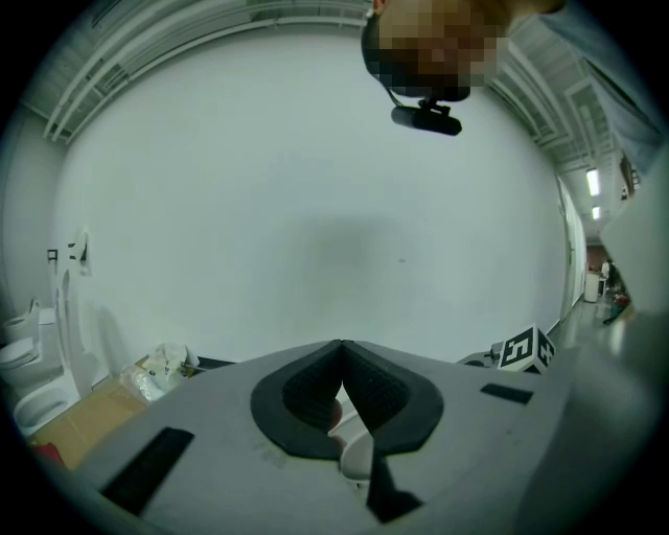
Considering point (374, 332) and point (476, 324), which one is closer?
point (374, 332)

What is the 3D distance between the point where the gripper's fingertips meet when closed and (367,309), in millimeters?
380

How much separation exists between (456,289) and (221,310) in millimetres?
822

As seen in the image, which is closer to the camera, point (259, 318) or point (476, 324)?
point (259, 318)

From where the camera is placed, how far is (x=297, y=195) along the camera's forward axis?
438mm

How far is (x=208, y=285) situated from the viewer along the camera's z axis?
0.408m

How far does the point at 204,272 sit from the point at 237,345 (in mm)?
254

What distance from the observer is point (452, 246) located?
1.666 ft

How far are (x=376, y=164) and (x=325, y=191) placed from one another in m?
0.206

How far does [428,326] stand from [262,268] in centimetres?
58.7

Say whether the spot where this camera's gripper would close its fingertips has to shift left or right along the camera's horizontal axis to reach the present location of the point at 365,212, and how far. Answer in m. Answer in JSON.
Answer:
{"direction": "right", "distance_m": 0.080}

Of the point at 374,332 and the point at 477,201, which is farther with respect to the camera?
the point at 477,201

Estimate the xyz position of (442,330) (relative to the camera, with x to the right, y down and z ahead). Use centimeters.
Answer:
(40.5, 25.0, 51.0)

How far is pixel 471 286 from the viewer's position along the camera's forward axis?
0.525 meters

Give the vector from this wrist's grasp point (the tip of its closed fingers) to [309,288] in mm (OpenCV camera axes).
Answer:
(-85, 14, 338)

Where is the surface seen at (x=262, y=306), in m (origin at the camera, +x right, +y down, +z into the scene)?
(-0.217, 0.122, 0.431)

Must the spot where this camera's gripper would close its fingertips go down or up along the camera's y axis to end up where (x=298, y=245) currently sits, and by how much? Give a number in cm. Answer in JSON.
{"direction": "up", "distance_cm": 11.3}

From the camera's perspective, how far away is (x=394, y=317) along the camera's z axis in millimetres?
482

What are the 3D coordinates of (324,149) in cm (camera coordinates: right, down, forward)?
(-3.9, -37.8, 44.5)

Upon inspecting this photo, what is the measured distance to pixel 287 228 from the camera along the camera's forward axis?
0.437m

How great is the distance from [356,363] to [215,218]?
1.779ft

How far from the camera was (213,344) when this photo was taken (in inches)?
16.17

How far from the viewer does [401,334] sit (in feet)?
1.597

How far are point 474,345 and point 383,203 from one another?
747 mm

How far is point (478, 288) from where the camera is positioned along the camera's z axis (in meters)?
0.531
